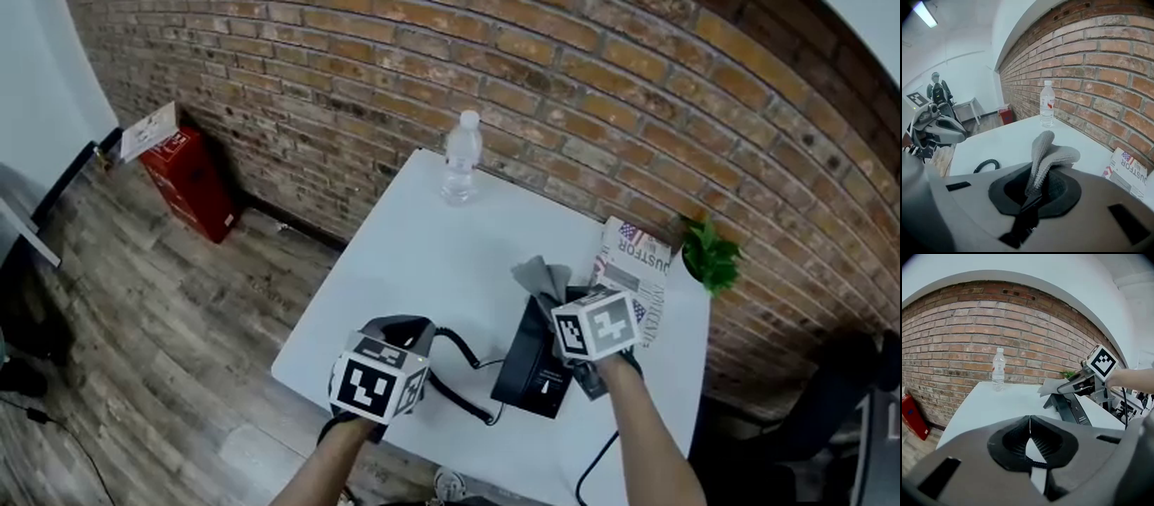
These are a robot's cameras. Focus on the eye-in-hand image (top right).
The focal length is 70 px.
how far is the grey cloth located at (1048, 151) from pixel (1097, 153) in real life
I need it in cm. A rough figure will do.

27 cm or so.

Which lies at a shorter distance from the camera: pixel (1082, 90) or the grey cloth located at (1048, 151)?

Pretty sure it's the grey cloth located at (1048, 151).

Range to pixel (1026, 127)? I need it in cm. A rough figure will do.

I'd estimate 41 cm.

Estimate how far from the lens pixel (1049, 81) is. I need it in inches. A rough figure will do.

It's 11 in away.

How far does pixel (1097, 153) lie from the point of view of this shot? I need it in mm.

About 202 mm.

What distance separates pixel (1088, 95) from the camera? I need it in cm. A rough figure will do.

About 23 cm.

